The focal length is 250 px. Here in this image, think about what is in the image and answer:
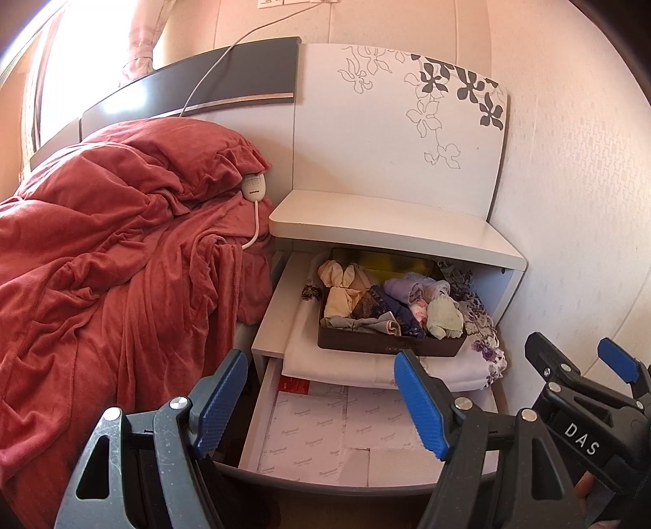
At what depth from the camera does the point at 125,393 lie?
189mm

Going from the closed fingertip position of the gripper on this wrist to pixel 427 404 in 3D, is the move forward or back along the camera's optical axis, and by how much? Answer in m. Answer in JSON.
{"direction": "back", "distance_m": 0.055}

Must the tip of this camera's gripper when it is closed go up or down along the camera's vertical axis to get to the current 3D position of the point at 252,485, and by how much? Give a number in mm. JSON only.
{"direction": "down", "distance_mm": 228}

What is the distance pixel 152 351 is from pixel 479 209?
2.439ft

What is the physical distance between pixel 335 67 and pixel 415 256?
0.508 meters

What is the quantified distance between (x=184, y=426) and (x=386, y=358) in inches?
15.47

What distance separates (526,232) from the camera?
0.407 m

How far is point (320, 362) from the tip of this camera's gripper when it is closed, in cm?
29.2

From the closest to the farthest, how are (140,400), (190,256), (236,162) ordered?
(140,400) < (190,256) < (236,162)

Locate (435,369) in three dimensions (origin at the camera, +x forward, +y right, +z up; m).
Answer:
(0.391, 0.198, -0.153)

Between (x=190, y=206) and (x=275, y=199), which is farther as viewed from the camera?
(x=275, y=199)

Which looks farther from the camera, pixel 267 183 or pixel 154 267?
pixel 267 183

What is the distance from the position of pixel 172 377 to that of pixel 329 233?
13.23 inches

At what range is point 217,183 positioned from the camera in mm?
432

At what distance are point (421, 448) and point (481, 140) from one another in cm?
69.1

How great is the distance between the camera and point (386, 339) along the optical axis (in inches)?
15.77

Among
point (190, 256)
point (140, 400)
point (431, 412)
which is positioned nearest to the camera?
point (431, 412)

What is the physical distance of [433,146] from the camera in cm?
48.7

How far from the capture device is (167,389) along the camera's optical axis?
254 millimetres

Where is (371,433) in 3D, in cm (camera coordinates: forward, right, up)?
(39.8, 9.0, -27.9)

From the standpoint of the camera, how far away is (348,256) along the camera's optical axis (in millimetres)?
631

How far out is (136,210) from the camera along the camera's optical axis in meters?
0.272

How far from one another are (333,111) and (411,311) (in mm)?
460

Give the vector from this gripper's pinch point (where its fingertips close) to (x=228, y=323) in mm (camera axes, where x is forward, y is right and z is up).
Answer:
(218, -137, -26)

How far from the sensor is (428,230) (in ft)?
1.449

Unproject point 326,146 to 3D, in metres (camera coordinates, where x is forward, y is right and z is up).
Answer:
(0.528, 0.009, 0.316)

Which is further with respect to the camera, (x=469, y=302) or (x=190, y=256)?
(x=469, y=302)
